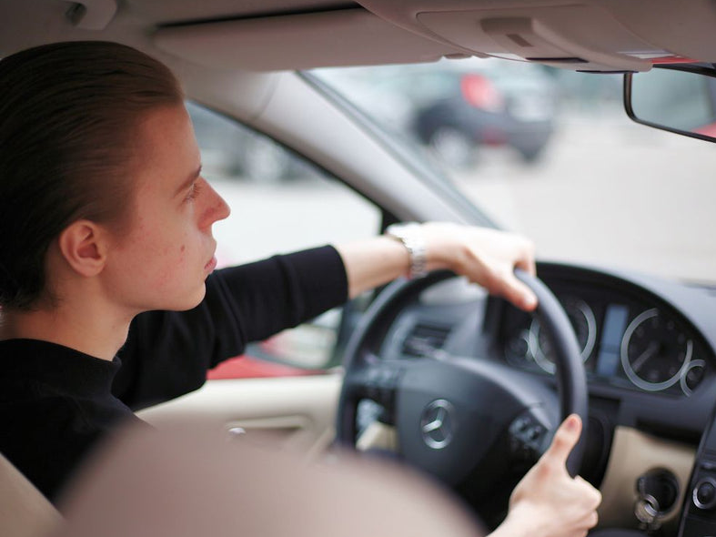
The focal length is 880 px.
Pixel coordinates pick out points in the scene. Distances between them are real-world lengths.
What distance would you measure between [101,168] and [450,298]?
1518 millimetres

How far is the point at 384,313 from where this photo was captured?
2.41 meters

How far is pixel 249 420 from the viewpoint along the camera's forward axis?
2.90m

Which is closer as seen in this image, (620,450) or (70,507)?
(70,507)

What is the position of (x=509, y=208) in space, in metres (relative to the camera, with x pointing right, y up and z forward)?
(1.46, 0.58, 8.57)

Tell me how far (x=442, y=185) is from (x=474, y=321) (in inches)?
16.3

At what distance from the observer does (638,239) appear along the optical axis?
23.3 feet

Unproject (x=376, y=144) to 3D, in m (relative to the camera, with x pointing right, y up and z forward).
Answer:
(0.05, 0.35, 2.49)

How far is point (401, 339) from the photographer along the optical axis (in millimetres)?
2553

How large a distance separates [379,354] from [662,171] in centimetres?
774

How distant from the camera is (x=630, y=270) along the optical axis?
2273mm

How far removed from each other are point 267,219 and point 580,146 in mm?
4886

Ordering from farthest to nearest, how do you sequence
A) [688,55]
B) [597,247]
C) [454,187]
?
1. [597,247]
2. [454,187]
3. [688,55]

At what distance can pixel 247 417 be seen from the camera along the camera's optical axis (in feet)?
9.49

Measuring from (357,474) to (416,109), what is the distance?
8966 millimetres

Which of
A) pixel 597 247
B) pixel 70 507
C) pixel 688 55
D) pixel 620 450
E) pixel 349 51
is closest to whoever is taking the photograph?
pixel 70 507

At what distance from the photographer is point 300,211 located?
812 cm

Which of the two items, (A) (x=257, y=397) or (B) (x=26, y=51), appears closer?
(B) (x=26, y=51)

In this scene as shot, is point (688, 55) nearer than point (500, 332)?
Yes

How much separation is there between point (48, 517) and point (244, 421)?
6.02ft

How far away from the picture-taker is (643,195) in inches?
345

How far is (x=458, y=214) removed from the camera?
2.57m

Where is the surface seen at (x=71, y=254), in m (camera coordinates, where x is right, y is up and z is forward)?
(-0.43, 0.02, 1.32)
